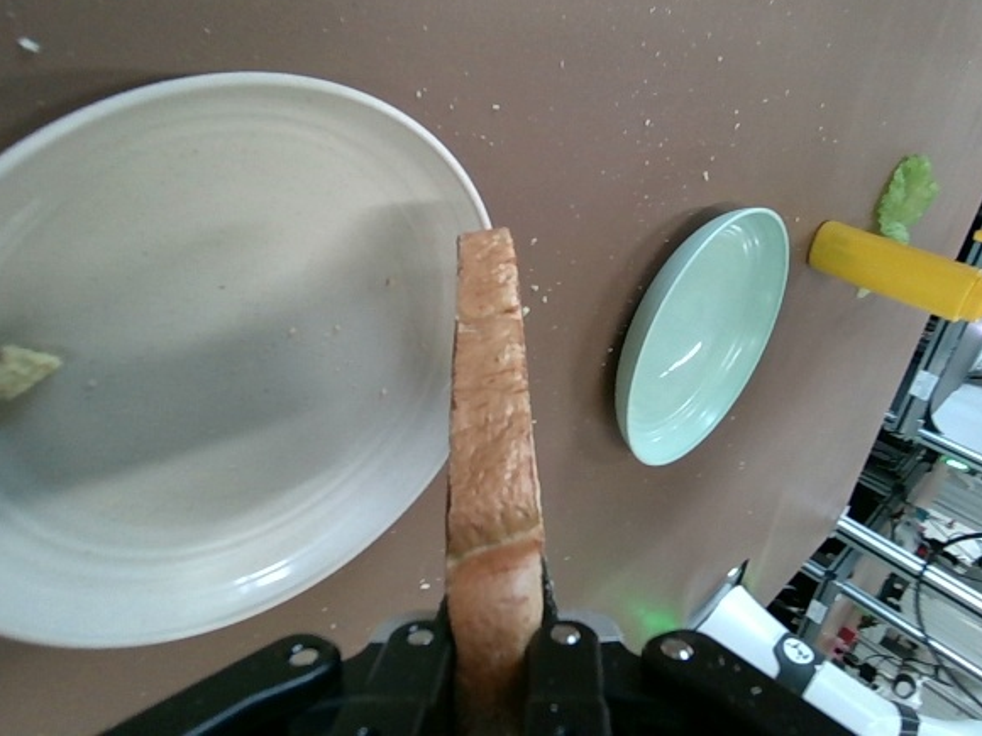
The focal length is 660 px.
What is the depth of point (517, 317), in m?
0.176
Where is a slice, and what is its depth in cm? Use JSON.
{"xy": [495, 511], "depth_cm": 12.8}
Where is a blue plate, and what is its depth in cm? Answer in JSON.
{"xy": [701, 325], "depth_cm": 50.3}
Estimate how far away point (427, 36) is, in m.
0.242
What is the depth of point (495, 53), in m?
0.267
